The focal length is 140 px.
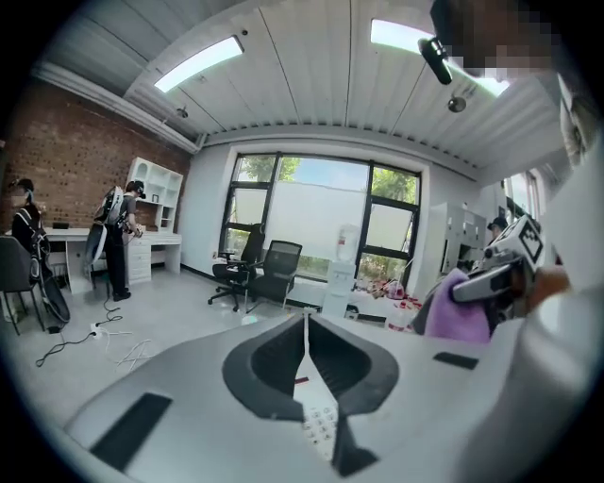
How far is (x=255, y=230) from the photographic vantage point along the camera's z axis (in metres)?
2.066

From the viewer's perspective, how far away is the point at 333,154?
2.237m

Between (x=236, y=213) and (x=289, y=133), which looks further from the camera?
(x=236, y=213)

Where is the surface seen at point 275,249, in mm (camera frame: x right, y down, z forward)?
(-409, 99, 2017)

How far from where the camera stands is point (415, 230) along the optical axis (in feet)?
6.674

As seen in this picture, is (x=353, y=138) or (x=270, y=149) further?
(x=270, y=149)

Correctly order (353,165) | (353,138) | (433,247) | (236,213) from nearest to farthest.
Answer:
(433,247) → (353,138) → (353,165) → (236,213)

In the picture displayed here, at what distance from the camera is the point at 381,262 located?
2185 mm

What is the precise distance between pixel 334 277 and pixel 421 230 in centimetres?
164.3

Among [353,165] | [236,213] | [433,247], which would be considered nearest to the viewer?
[433,247]

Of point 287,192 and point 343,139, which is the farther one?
point 287,192

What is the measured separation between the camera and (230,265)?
1.970 m

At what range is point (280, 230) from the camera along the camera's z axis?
2.519 metres

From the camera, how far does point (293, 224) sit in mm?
2477

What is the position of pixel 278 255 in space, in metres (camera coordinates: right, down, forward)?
(-0.347, 0.176, 1.973)

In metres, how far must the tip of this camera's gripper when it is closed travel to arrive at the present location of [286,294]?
1.530

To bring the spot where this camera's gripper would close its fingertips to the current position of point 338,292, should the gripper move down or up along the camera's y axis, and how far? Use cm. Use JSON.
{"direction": "down", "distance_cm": 59.9}

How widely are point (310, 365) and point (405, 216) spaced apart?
2569 mm

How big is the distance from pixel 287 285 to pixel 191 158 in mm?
3514

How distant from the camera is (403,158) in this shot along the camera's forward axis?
181.2cm

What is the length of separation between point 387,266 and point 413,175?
1.719m

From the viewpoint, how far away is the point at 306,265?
2.460 m

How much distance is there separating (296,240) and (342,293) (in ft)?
3.908

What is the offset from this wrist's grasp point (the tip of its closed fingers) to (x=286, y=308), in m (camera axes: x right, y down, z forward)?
(-0.266, 0.951, 1.912)

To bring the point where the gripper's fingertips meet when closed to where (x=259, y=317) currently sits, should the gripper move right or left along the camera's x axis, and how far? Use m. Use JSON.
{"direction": "left", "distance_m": 0.580}

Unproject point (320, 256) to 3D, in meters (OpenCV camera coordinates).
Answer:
(0.290, 0.231, 2.411)

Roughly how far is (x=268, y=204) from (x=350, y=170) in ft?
5.241
